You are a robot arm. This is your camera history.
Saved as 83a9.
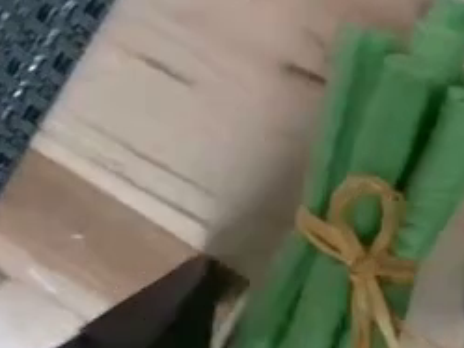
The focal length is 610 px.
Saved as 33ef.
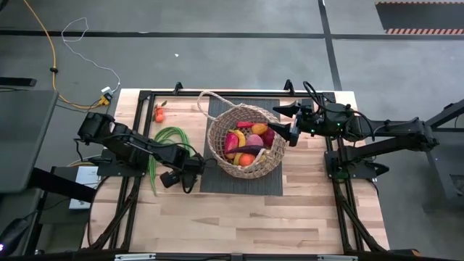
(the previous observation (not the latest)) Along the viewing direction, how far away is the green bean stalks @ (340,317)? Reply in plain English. The camera is separated from the green bean stalks @ (340,317) by 9.9 cm.
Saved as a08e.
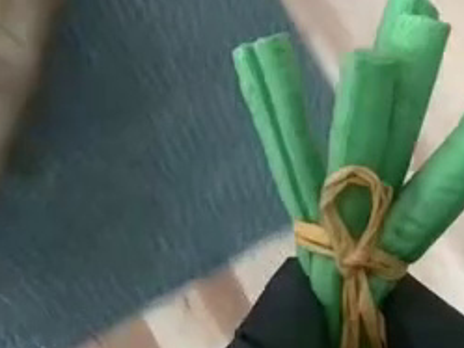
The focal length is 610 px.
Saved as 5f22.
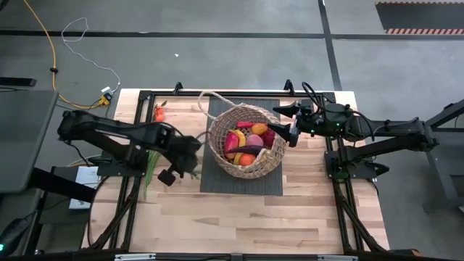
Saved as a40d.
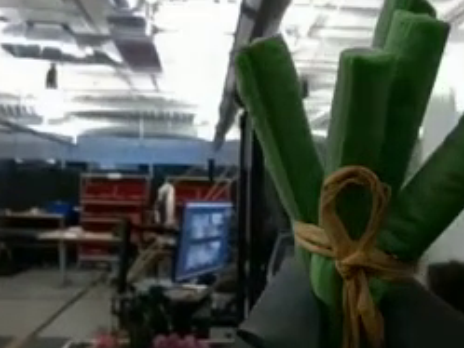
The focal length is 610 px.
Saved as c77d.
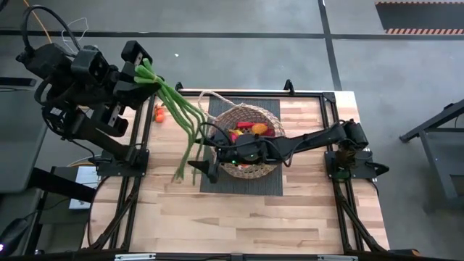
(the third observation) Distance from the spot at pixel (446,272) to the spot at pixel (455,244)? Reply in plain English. A string stretched from the spot at pixel (455,244) to the spot at pixel (446,272) would measure 1.4 cm.
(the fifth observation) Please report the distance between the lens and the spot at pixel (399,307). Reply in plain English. The spot at pixel (399,307) has a depth from the camera of 8.1 cm.
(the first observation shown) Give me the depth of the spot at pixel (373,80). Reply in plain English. In camera coordinates, the spot at pixel (373,80) has a depth of 9.4 cm.
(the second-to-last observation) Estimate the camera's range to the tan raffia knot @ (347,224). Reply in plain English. The depth of the tan raffia knot @ (347,224) is 9.1 cm.
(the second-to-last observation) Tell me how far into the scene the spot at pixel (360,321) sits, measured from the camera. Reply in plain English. The camera sees the spot at pixel (360,321) at a depth of 8.3 cm.
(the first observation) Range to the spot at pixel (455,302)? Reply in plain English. The distance between the lens and the spot at pixel (455,302) is 10.6 cm.
